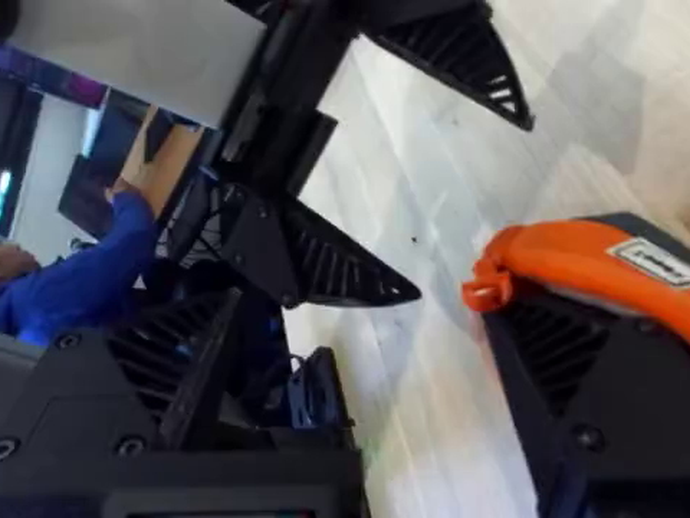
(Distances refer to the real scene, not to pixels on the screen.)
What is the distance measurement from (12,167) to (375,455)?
129.91 inches

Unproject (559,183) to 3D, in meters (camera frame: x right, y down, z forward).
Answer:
(0.129, -0.045, 0.312)

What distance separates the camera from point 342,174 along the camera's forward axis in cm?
52.8

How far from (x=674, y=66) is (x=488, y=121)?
125mm

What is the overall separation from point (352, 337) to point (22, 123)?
322.2 cm

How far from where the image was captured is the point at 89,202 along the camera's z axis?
1.851 metres

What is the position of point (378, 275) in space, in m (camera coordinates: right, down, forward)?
(0.017, 0.008, 0.267)

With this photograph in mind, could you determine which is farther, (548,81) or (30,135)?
(30,135)

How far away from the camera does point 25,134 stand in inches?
118.08

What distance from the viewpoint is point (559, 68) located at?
328 mm

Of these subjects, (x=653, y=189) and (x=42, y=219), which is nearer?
(x=653, y=189)

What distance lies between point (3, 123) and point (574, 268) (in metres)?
3.465

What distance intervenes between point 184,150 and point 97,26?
4.544ft

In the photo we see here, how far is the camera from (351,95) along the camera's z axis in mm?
546

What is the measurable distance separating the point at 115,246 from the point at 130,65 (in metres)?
1.459

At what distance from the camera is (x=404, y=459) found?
375 mm

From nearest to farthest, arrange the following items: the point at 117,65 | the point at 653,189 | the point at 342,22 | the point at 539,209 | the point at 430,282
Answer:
the point at 117,65, the point at 342,22, the point at 653,189, the point at 539,209, the point at 430,282

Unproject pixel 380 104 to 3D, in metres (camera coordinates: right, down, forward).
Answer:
(0.034, -0.147, 0.497)

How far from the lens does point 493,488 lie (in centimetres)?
31.0

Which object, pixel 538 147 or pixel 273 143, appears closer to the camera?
pixel 273 143

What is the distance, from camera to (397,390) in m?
0.398

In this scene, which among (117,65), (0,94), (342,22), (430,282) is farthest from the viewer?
(0,94)

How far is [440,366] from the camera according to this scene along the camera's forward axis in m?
0.365
